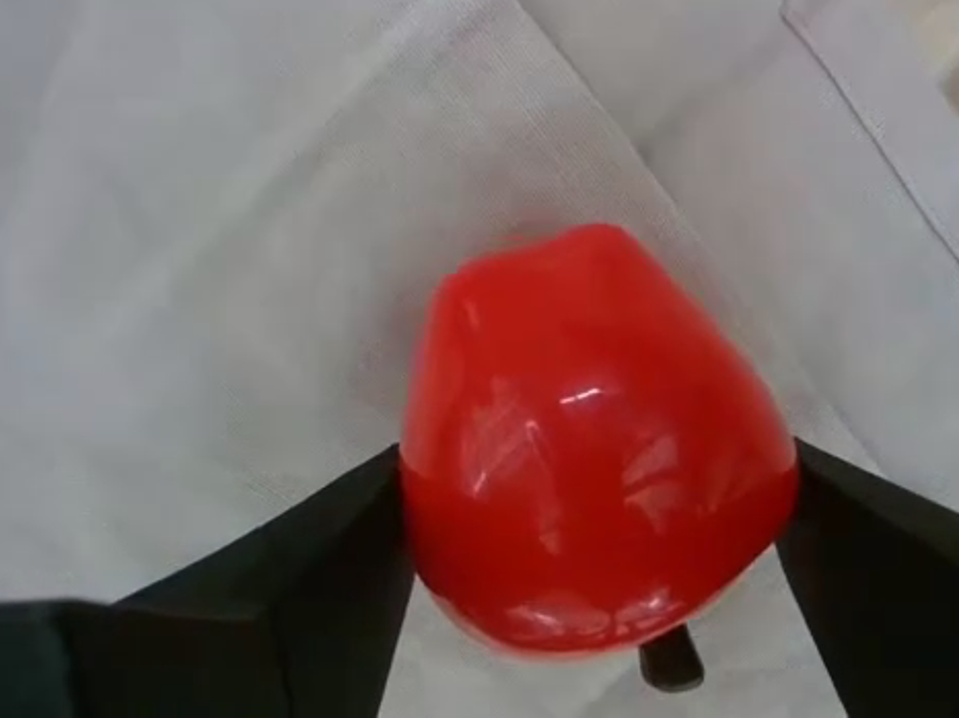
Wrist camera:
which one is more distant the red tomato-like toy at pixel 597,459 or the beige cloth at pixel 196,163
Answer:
beige cloth
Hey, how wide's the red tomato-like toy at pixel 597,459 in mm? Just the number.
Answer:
51
